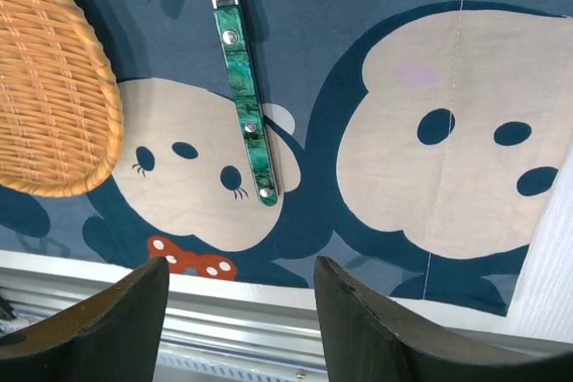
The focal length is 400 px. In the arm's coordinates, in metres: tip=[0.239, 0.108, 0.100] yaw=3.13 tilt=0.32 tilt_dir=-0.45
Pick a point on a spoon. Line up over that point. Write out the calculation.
Spoon: pixel (246, 113)
Spot straight below the gripper: (288, 141)
Offset right in the picture ≈ -0.021 m
Offset up in the picture ≈ 0.017 m
Picture right, in the arm's axes = (cos(yaw), sin(yaw)) = (cos(3.13), sin(3.13)) = (-1.000, 0.012)
Picture up, in the arm's axes = (-sin(yaw), cos(yaw)) = (-0.012, -1.000)
Move = offset right · picture right + offset up · picture up = -0.021 · (-1.000, 0.012) + 0.017 · (-0.012, -1.000) = (0.021, -0.017) m
New position = tip + move = (0.239, 0.108) + (0.021, -0.017) = (0.260, 0.091) m
Length of the move = √(0.021² + (-0.017)²) = 0.027 m
Already lined up (within 0.02 m)? 0.027 ≥ 0.02, so no
